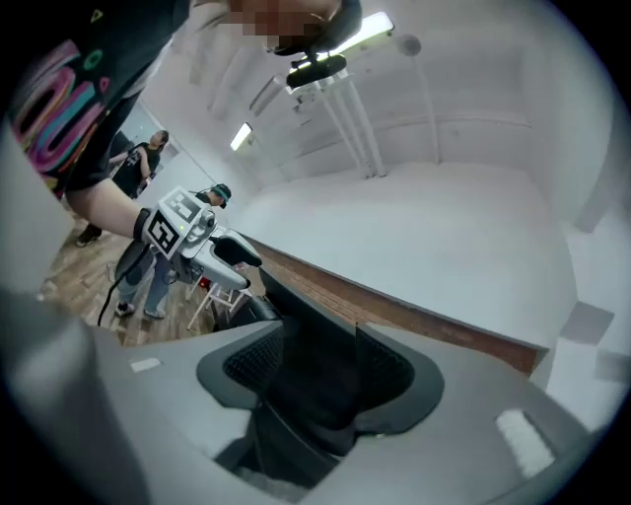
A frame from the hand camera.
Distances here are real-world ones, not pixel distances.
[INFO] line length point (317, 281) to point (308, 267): 23.0 centimetres
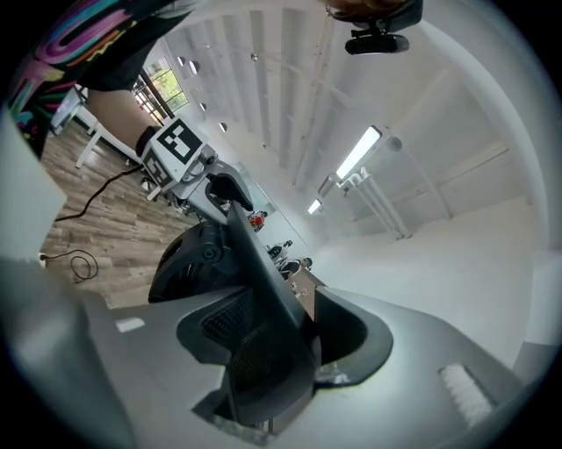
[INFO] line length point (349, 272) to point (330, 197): 164.4 centimetres
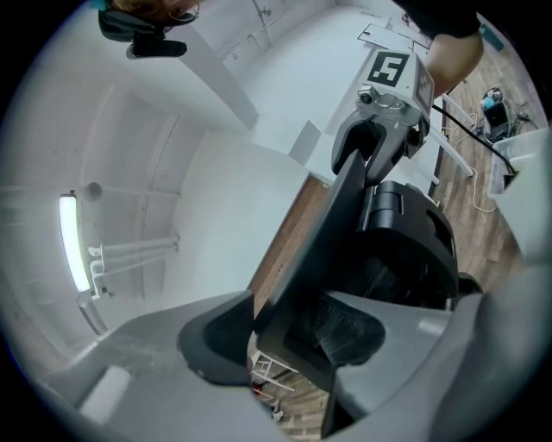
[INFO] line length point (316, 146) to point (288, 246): 110.5 centimetres
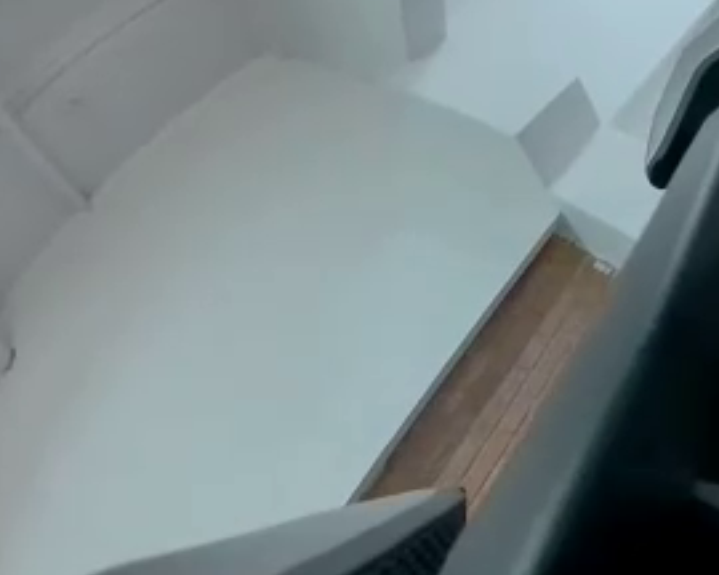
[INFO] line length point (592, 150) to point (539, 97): 26.6 centimetres
